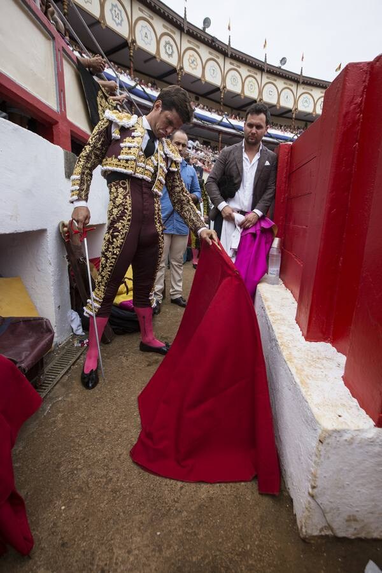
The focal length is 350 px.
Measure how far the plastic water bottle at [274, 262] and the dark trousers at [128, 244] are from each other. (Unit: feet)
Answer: 2.7 ft
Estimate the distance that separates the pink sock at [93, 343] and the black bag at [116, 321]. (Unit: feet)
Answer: Somewhere around 1.6 ft.
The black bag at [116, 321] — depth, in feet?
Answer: Roughly 7.2 ft from the viewpoint.
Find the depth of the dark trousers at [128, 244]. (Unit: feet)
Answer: Depth: 5.4 ft.
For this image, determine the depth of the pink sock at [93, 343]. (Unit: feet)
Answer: Depth: 5.7 ft.
